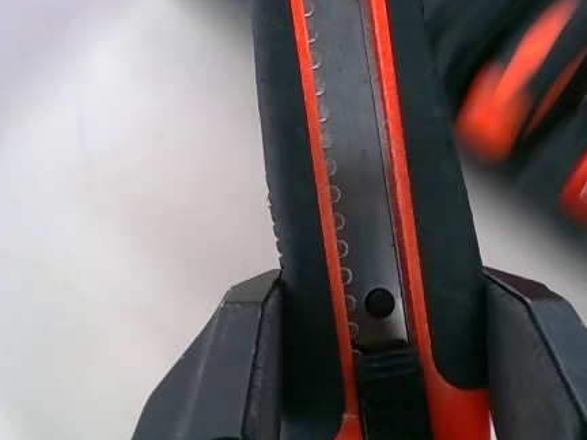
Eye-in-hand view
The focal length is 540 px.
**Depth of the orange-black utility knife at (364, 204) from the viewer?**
8.7 centimeters

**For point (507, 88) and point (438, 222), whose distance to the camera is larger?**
point (507, 88)

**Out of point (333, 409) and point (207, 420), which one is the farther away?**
point (333, 409)

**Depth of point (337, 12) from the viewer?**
9.3 centimeters

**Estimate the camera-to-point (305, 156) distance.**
8.9 centimeters

